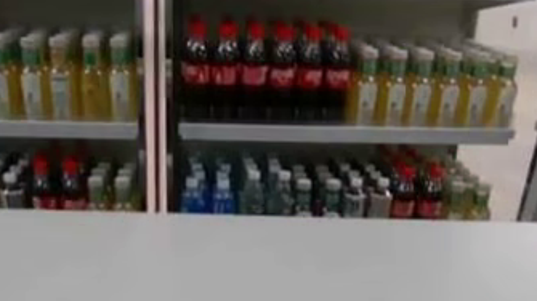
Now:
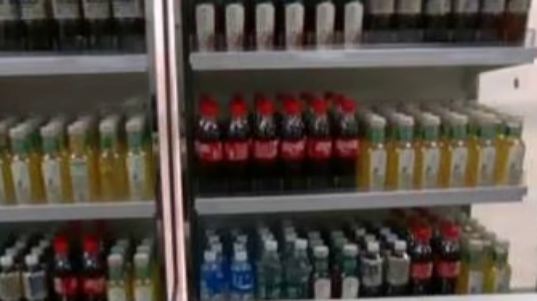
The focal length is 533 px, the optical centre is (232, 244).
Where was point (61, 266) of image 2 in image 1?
[40, 185]
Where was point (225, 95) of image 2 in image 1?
[215, 15]
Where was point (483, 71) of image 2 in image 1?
[482, 7]
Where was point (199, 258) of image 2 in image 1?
[181, 184]
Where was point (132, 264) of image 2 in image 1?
[112, 188]
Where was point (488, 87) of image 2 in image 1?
[485, 24]
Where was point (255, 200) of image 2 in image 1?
[241, 128]
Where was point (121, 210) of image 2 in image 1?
[102, 130]
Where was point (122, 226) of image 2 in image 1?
[104, 148]
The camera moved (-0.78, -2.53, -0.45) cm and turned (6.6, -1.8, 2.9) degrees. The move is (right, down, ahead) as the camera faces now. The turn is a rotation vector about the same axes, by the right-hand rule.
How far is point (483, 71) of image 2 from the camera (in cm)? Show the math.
Match in image 1: (482, 7)
Lens distortion: small
With the camera's turn undone = (482, 7) rotated by (-6.6, 1.8, -2.9) degrees = (481, 62)
Shift in y = 62 − 71 = -9 px, too small to triangulate
Depth by eye ≈ 163.0 cm
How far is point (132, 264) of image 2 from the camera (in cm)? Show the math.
Match in image 1: (112, 188)
Lens distortion: small
With the camera's turn undone = (112, 188) rotated by (-6.6, 1.8, -2.9) degrees = (129, 255)
Shift in y = 255 − 264 = -9 px, too small to triangulate
Depth by eye ≈ 148.0 cm
